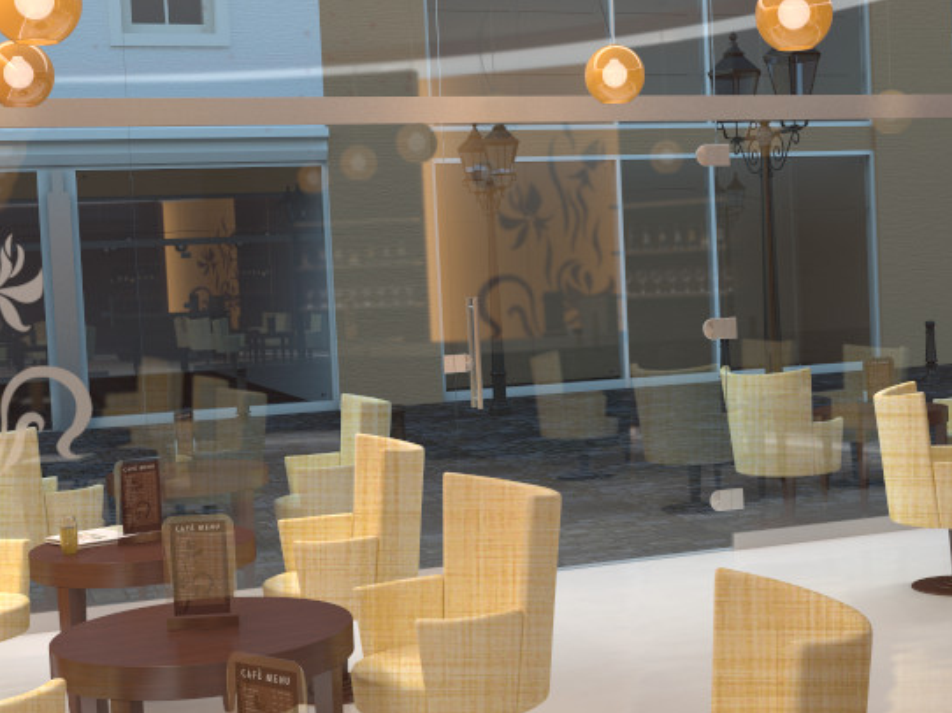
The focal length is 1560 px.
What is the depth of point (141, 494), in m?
6.16
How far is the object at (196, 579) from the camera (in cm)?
459.2
